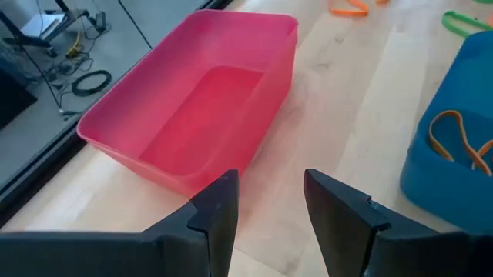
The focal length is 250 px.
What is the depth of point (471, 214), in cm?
14.6
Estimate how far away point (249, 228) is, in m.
0.190
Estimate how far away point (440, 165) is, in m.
0.131
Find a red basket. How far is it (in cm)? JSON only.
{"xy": [192, 108], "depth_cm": 27.9}
